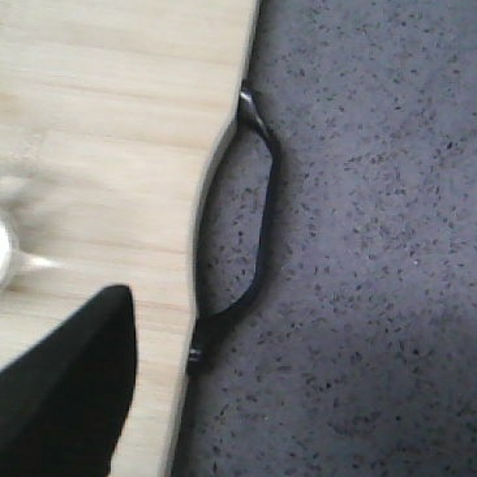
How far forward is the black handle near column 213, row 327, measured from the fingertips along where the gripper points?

8 cm

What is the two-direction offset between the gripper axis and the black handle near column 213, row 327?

left: 3 cm, then down: 6 cm

